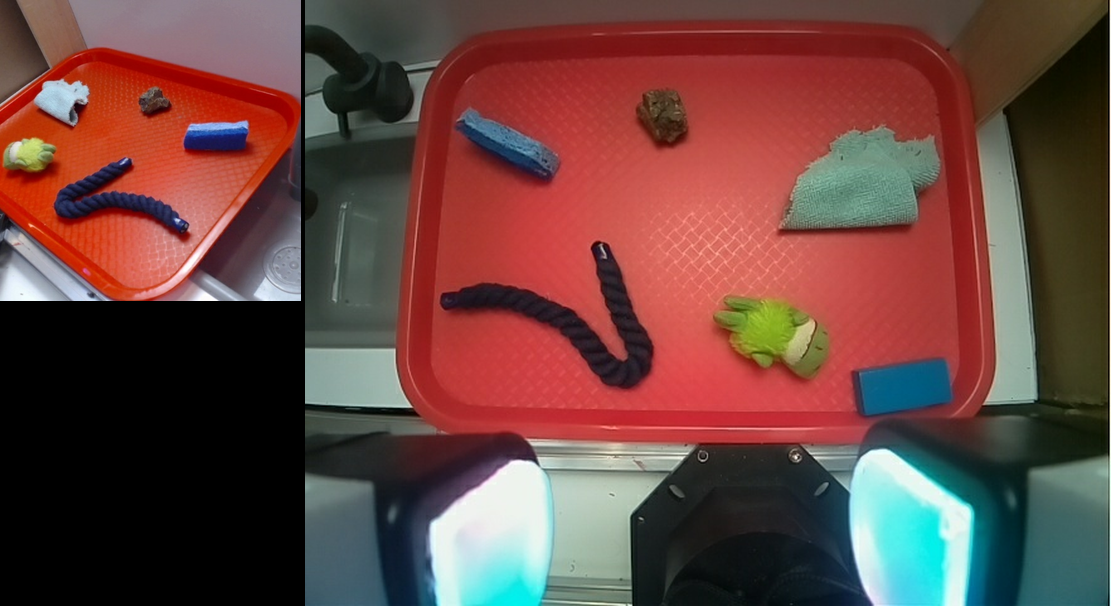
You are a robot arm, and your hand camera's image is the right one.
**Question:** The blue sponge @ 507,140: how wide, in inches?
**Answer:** Probably around 0.9 in.

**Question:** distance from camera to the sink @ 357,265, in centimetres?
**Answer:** It's roughly 32.7 cm from the lens.

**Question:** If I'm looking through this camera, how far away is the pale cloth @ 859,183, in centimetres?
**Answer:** 29.5 cm.

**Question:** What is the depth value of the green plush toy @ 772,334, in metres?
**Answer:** Estimated at 0.290 m.

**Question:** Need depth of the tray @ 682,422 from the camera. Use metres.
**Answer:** 0.293 m or so.

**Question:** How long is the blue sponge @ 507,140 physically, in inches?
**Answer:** It measures roughly 3.1 in.

